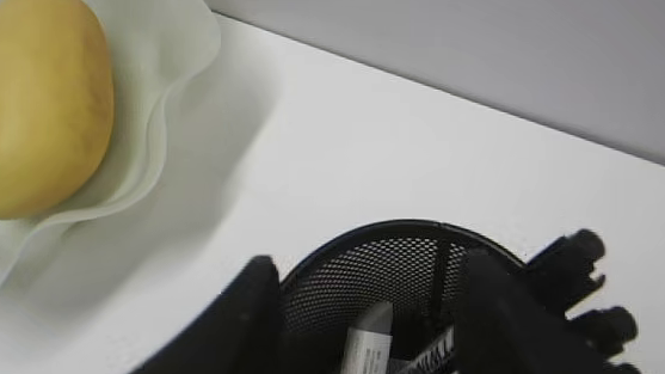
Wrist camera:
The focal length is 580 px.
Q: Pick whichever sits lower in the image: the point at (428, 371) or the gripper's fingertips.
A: the point at (428, 371)
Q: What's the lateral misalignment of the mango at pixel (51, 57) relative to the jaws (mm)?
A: 132 left
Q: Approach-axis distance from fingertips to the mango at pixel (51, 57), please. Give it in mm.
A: 154
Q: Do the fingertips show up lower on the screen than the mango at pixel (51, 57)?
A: yes
